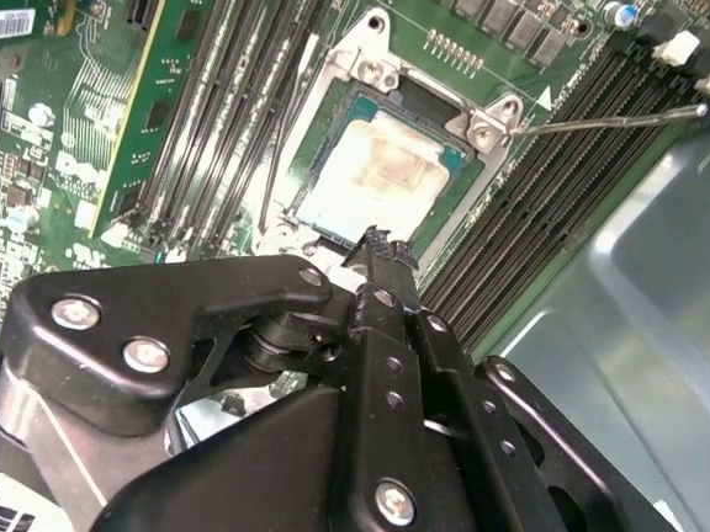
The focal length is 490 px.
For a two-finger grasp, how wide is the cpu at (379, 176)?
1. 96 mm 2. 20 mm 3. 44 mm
3
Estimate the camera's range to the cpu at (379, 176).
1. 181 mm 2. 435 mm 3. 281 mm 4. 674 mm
1
